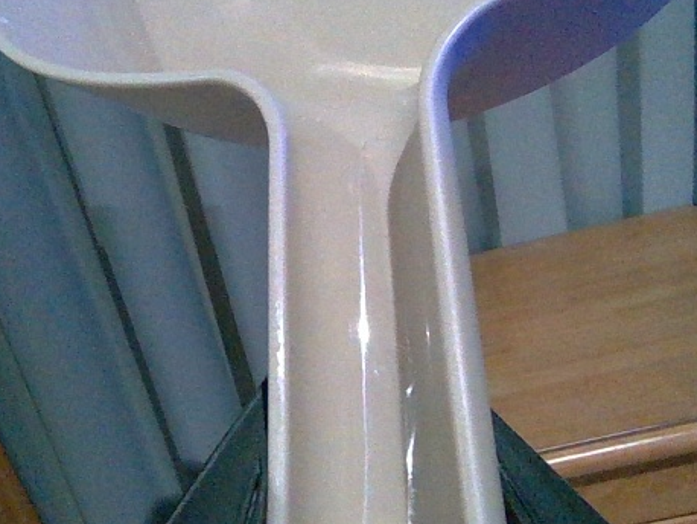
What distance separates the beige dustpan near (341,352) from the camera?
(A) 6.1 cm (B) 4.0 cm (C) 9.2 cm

C

